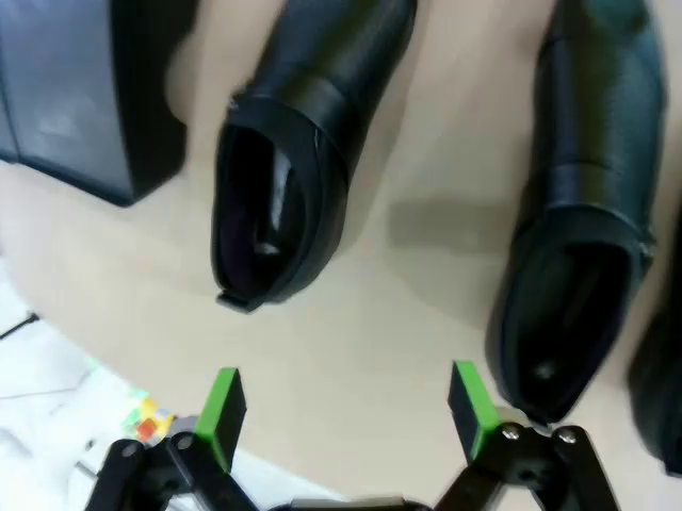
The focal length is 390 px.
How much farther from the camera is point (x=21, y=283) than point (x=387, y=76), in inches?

around 14.3 inches

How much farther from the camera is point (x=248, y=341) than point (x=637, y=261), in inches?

around 9.1 inches

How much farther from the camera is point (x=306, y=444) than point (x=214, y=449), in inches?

around 11.9 inches

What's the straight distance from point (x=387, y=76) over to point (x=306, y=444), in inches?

around 15.0 inches

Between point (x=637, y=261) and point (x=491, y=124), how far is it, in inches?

around 5.0 inches

